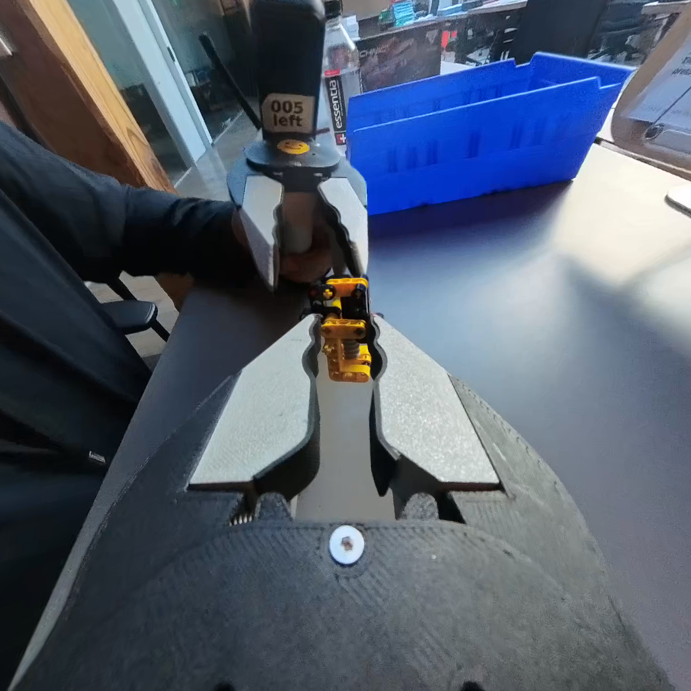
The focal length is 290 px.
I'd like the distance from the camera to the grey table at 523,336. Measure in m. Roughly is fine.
Along the camera's viewing axis, the grey table at 523,336 is 0.22 metres out.
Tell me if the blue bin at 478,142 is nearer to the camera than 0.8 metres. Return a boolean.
True
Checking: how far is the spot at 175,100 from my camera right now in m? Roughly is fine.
From where the picture was taken, the spot at 175,100 is about 3.75 metres away.
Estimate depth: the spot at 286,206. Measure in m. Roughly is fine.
The spot at 286,206 has a depth from the camera of 0.24 metres.
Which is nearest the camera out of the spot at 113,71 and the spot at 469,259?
Between the spot at 113,71 and the spot at 469,259, the one that comes first in depth is the spot at 469,259.
